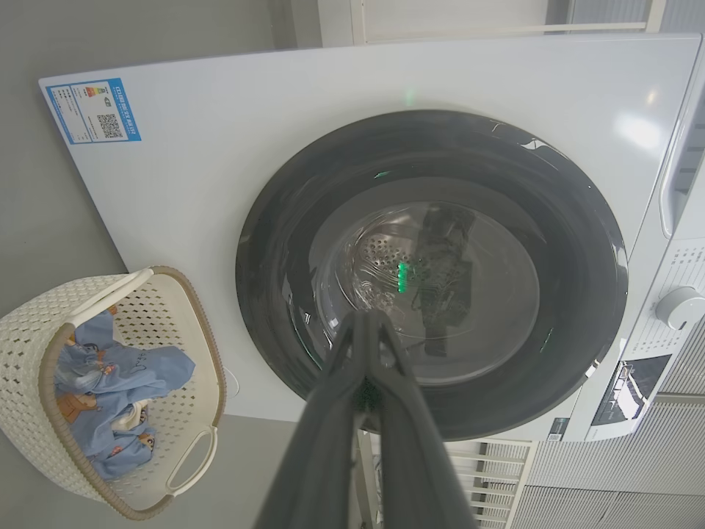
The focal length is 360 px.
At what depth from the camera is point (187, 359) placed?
495mm

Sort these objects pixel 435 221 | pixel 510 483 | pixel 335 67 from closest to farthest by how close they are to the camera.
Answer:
pixel 335 67 → pixel 435 221 → pixel 510 483

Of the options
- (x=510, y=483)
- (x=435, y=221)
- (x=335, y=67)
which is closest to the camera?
(x=335, y=67)

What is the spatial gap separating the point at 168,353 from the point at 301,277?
19.4 centimetres

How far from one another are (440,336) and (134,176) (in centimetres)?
45.1

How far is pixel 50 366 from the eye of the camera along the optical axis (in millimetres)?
327

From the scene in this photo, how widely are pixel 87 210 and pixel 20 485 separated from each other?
328mm

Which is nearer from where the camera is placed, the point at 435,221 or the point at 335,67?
the point at 335,67

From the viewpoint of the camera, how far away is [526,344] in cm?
46.2

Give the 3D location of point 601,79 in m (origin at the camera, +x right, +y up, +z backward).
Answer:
(0.215, 0.160, -0.291)

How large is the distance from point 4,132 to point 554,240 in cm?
59.6

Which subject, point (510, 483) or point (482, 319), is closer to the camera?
point (482, 319)

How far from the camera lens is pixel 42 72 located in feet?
1.379

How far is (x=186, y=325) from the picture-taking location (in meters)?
0.540

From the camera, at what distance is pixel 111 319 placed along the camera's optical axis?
1.592 feet

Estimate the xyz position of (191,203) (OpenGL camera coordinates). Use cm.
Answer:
(-19.3, 7.4, -44.6)

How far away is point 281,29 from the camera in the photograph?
0.799 m

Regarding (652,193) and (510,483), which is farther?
(510,483)

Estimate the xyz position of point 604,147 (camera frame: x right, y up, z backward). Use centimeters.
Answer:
(23.7, 11.0, -32.0)

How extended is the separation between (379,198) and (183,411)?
1.469ft

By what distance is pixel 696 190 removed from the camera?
0.327 meters

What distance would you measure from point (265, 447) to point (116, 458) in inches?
24.42

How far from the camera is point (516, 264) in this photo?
43.4cm
